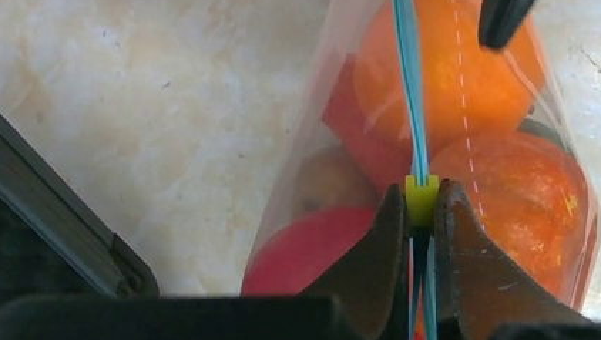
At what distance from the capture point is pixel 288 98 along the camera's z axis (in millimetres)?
385

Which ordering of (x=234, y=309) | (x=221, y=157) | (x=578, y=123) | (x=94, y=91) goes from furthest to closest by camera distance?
1. (x=94, y=91)
2. (x=221, y=157)
3. (x=578, y=123)
4. (x=234, y=309)

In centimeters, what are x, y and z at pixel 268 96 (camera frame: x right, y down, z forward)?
(-1.8, -4.6, 38.8)

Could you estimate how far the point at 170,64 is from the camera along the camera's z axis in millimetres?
408

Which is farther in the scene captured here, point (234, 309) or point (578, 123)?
point (578, 123)

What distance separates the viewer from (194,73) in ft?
1.321

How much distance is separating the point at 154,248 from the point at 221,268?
4.3 centimetres

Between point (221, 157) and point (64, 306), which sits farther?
point (221, 157)

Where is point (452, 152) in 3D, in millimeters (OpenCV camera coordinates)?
(43, -5, 170)

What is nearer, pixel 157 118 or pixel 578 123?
pixel 578 123

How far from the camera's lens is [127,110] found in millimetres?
412

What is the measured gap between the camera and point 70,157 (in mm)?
418

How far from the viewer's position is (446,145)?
17.0 centimetres

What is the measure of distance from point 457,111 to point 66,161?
307mm

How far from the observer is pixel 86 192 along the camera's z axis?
0.412 metres

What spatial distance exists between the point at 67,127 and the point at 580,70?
319 mm

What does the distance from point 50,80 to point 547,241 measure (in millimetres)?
357

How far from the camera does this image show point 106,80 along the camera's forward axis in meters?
0.418

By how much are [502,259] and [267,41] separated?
1.042 ft

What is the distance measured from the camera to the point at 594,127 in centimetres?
33.2

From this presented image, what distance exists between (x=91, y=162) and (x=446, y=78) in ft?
0.951

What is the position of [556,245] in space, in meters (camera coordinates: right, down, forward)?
(0.071, 0.021, 0.163)

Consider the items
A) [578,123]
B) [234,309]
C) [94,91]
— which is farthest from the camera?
[94,91]
